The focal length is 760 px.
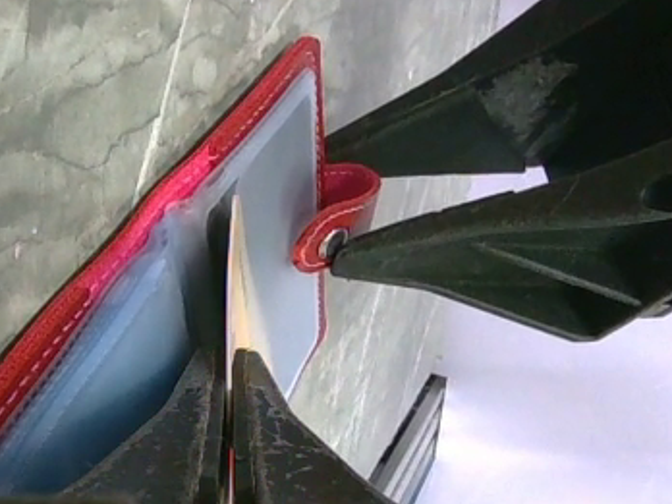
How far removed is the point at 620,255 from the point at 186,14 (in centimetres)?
13.1

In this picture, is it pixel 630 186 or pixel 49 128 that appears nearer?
pixel 49 128

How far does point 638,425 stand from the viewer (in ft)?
2.050

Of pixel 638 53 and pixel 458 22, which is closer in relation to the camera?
pixel 638 53

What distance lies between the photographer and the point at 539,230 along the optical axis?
186 mm

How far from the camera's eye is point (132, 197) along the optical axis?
13.2 cm

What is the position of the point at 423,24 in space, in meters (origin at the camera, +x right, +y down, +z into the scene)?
(0.036, -0.097, 0.331)

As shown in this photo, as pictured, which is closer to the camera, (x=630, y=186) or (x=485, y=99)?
(x=630, y=186)

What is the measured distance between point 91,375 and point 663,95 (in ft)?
0.548

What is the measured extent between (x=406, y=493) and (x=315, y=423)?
1.021 ft

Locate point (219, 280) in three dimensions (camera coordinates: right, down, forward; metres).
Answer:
(-0.024, 0.006, 0.153)

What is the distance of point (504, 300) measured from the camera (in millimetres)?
218

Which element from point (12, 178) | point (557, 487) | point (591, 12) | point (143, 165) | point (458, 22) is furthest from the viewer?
point (557, 487)

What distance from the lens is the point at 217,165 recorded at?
15.2 centimetres

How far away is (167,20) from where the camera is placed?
13.3 cm

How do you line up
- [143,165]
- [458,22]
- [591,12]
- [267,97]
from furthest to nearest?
1. [458,22]
2. [591,12]
3. [267,97]
4. [143,165]

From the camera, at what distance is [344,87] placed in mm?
239

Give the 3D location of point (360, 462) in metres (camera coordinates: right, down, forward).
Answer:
(0.011, 0.106, 0.381)

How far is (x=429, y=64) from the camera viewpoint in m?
0.356

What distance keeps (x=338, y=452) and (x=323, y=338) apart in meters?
0.081

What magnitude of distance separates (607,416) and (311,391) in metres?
0.431

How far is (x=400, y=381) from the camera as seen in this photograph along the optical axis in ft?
1.476

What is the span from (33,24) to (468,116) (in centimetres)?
13.8
